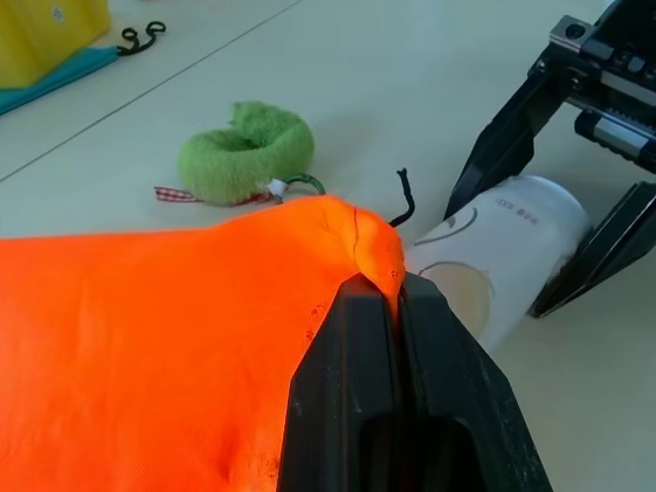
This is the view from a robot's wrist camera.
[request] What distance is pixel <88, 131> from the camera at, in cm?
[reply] 30.3
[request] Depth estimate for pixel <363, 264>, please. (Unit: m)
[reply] 0.091
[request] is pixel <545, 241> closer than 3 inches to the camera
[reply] No.
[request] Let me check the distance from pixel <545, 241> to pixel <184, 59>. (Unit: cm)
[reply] 33.4
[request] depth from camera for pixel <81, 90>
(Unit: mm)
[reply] 354
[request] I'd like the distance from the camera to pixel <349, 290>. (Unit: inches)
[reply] 3.2
